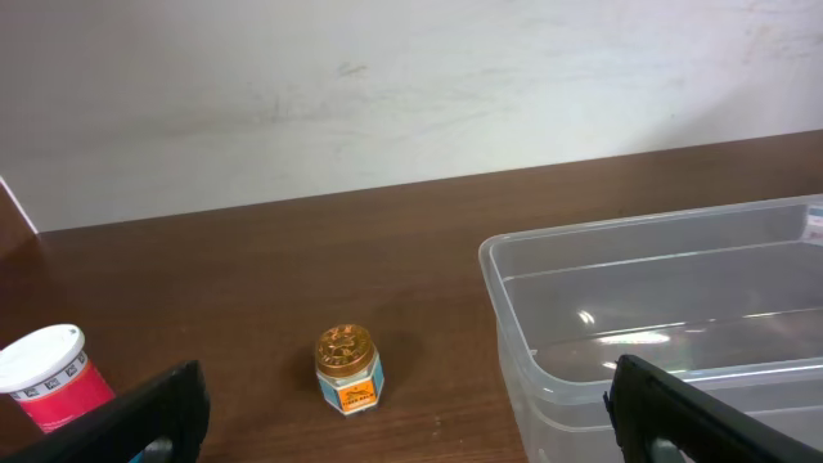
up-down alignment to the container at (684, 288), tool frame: down by 4.5in
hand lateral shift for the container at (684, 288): right by 8.6in
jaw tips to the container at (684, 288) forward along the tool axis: 8.2in
